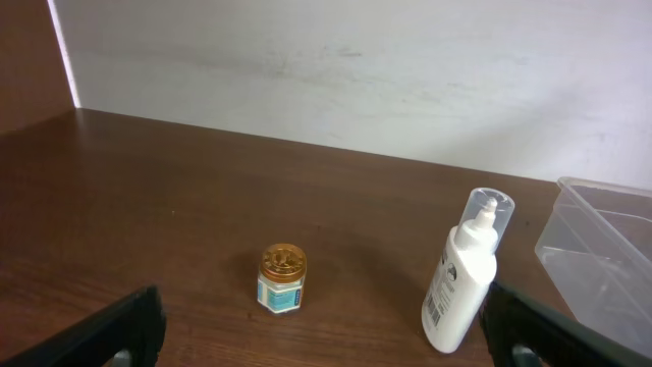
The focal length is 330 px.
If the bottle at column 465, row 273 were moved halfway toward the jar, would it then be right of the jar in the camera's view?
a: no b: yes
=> b
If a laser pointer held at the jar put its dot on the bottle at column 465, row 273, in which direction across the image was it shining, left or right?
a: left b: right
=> b
